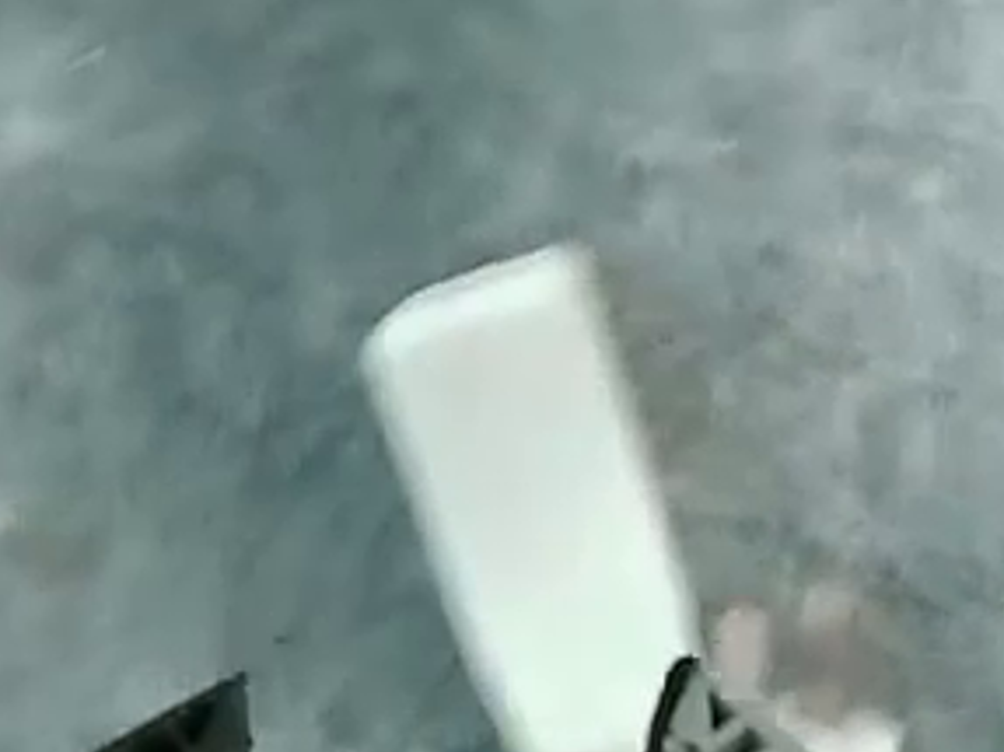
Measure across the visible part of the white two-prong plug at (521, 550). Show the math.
Actual size ≈ 2.6 cm
Edge pixels: (436, 577), (667, 506)
Size in pixels = √((667 - 436)² + (577 - 506)²) = 242 px
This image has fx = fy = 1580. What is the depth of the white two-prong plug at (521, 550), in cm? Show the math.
Distance from the camera = focal length × actual size / size in pixels = 1580 × 2.6 / 242 = 17.0 cm
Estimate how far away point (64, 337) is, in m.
0.187
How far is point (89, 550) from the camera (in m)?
0.191
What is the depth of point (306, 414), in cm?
18.2
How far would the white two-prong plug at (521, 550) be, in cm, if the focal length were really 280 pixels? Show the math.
Distance from the camera = focal length × actual size / size in pixels = 280 × 2.6 / 242 = 3.0 cm
